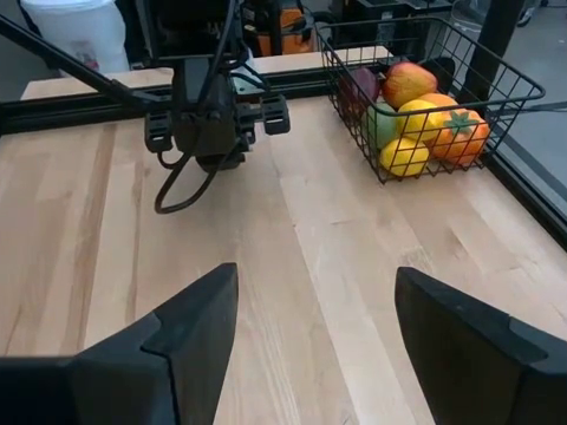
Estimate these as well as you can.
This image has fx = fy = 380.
Advance the TCP 30 cm along its approach direction: would it remain short of the lemon at [404, 155]? (yes/no)
Answer: Yes
Left or right of the claw is the lemon at [404, 155]?
Answer: right
